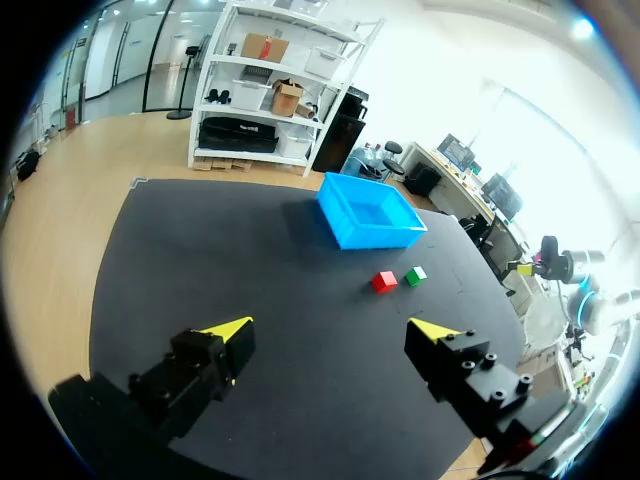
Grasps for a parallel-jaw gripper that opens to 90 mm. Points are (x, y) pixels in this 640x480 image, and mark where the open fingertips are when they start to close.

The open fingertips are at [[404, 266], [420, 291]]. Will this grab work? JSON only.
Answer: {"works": true}

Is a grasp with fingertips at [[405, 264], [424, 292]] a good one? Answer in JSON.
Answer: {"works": true}

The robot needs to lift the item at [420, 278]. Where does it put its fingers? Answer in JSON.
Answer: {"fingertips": [[399, 271], [425, 285]]}

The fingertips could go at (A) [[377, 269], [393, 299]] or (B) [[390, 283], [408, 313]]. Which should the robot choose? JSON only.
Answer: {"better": "A", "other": "finger_hits_object"}

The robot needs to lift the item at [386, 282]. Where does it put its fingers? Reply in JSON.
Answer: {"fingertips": [[376, 269], [392, 299]]}

